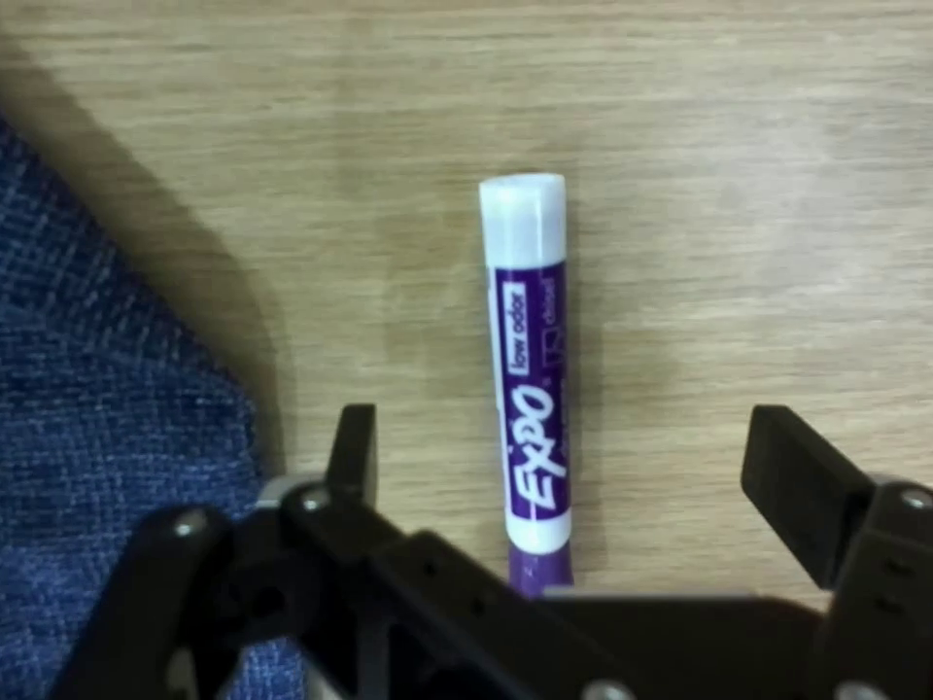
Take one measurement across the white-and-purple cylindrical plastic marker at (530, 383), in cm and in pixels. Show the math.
Real size ≈ 1.6 cm
Endpoints: (494, 385), (564, 383)
Apparent size = √((564 − 494)² + (385 − 383)²) = 70 px
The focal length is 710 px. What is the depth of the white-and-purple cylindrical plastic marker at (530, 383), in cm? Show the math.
Distance from the camera = focal length × real size ÷ apparent size = 710 × 1.6 ÷ 70 = 16.2 cm
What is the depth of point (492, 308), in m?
0.162
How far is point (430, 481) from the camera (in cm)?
18.9
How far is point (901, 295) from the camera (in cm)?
17.7
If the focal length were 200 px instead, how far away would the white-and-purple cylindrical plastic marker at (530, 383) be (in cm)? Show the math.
Distance from the camera = focal length × real size ÷ apparent size = 200 × 1.6 ÷ 70 = 4.6 cm
